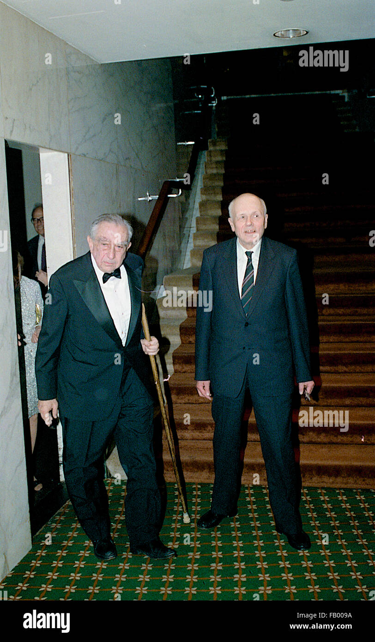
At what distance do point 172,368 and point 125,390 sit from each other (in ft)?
6.48

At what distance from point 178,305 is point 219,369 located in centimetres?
250

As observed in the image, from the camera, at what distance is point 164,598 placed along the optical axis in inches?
106

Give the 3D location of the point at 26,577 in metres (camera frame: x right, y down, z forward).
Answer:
(-0.83, 1.32, 2.92)

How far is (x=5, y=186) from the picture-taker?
2881 millimetres

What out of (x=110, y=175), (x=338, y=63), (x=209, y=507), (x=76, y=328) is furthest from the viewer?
(x=338, y=63)

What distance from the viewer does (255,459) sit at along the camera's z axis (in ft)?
13.2

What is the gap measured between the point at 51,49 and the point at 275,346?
2.20 metres

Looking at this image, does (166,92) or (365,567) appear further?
(166,92)

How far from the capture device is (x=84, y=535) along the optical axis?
335cm

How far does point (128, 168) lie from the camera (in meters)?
4.96

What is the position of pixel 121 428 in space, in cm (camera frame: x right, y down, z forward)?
(-35, 58, 302)

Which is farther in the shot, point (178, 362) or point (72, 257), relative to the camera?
point (178, 362)

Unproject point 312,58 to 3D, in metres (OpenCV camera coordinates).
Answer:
(2.14, -4.48, 9.68)

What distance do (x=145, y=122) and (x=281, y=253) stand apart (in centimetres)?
317

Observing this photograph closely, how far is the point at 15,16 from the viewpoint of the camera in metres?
2.96

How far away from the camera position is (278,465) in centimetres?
304

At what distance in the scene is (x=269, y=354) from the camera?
117 inches

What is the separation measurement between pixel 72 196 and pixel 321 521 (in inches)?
101

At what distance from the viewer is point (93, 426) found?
2955 mm

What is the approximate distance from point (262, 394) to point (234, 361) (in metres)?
0.23

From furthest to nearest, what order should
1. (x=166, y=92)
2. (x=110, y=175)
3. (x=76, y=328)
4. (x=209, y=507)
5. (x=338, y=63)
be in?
(x=338, y=63) → (x=166, y=92) → (x=110, y=175) → (x=209, y=507) → (x=76, y=328)

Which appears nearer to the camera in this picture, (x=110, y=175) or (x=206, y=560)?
(x=206, y=560)
